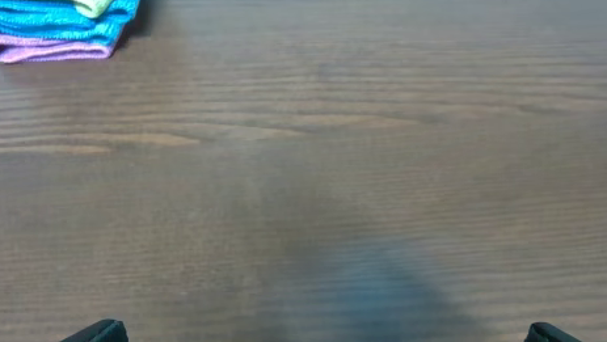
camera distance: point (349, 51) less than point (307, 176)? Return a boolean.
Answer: false
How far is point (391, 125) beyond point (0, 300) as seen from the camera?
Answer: 3.3 inches
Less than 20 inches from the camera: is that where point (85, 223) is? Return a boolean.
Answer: true
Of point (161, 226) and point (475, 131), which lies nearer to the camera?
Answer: point (161, 226)
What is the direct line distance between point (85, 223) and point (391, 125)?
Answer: 8.3 inches
